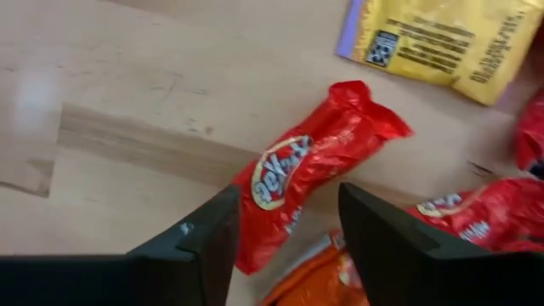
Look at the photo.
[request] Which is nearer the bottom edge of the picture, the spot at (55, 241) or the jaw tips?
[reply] the spot at (55, 241)
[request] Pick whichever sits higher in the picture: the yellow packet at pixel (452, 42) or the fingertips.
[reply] the yellow packet at pixel (452, 42)
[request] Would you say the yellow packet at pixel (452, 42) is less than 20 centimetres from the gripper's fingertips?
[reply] yes
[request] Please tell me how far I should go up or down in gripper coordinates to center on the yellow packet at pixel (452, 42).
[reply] 5.8 centimetres up
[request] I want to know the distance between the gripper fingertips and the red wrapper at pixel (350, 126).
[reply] 3.4 centimetres
